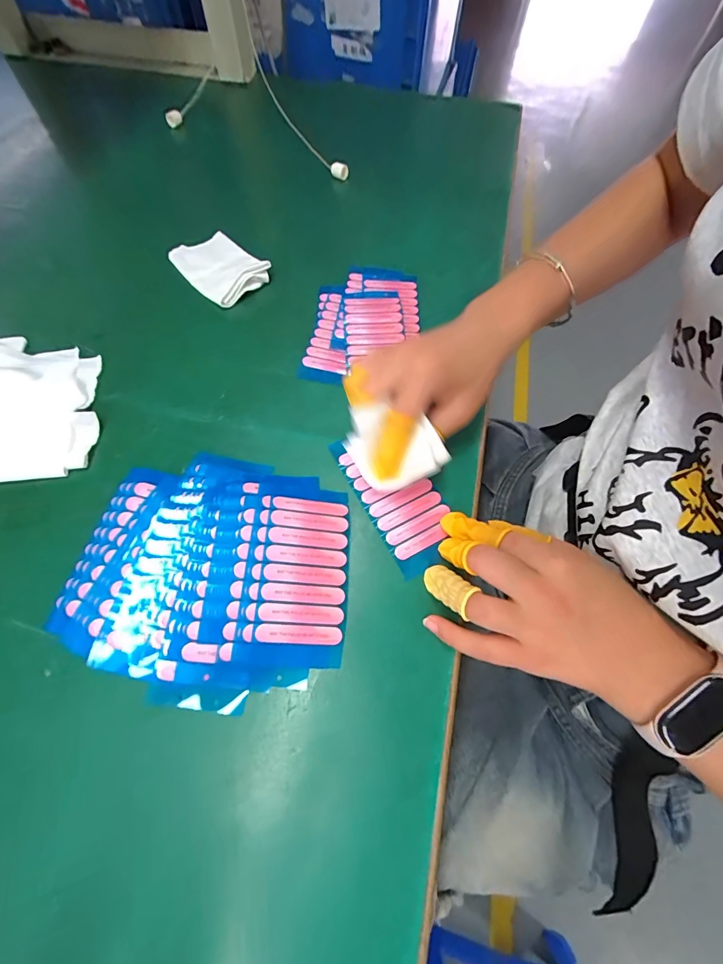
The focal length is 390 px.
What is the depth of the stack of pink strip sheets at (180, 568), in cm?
25.1
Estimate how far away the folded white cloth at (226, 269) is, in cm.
38.9
